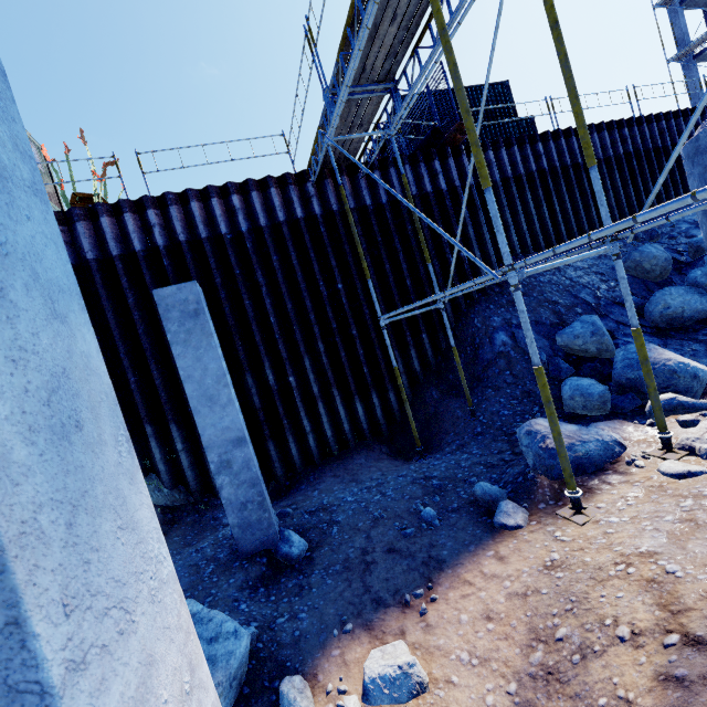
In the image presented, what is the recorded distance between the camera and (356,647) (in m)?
3.49

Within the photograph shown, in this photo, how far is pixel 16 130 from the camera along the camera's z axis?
39.2 inches

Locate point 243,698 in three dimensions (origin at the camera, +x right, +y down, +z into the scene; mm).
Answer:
(-990, 3109, 3184)

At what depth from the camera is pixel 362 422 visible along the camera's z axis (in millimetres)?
9672

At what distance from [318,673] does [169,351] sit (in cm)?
721

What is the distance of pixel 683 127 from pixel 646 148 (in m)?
2.14

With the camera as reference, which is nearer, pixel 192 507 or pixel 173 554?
pixel 173 554

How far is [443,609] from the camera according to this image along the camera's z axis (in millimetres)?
3600

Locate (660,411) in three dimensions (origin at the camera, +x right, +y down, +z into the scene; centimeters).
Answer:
(366, 69, 421)

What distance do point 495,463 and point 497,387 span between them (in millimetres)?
2777

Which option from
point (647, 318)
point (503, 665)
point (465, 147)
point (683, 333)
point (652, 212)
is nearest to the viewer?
point (652, 212)

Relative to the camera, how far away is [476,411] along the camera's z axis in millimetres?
8219

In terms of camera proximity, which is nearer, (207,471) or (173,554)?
(173,554)

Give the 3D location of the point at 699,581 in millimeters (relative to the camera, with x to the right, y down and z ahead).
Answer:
(2290, 1509, 2338)

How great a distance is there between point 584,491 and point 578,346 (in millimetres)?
4475

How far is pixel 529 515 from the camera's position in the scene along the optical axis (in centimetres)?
432

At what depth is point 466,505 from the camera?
5215mm

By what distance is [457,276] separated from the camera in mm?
10812

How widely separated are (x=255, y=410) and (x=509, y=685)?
734 centimetres

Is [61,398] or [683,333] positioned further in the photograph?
[683,333]

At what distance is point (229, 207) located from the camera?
905cm

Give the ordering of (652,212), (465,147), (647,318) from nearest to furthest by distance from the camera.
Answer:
(652,212) → (647,318) → (465,147)

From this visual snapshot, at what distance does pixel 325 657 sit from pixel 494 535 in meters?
2.29
